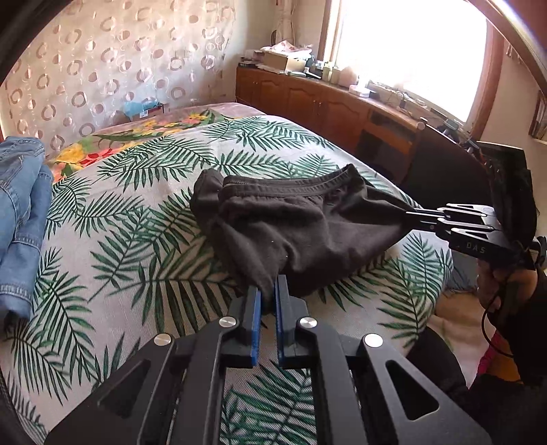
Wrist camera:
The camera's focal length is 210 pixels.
Prompt: Does the spot at pixel (300, 338) sit beyond the 16 cm mark from the camera? Write 1 for yes and 0 for no.
Response: 0

Prompt: Is the spot at pixel (91, 228) nearer than 40 cm to the camera or not? Write 1 for yes and 0 for no.
Response: 1

Prompt: How far is the spot at pixel (300, 338) located from the spot at pixel (342, 55)? [centimeters] No need to be exact.
Response: Around 194 cm.

Prompt: How much distance separates the camera from the spot at pixel (150, 276)? [centimeters] No need to be exact.
Response: Around 15 cm.

Prompt: Of the spot at pixel (369, 72) and the spot at pixel (297, 378), which one is farther from the camera?
Response: The spot at pixel (369, 72).

Prompt: distance from camera to the spot at pixel (342, 55)? [centimeters] No need to be exact.
Response: Around 120 cm.

Prompt: Determine the distance from the spot at pixel (391, 103) to the spot at pixel (91, 228). [centimeters] No need to be exact.
Response: Around 163 cm.

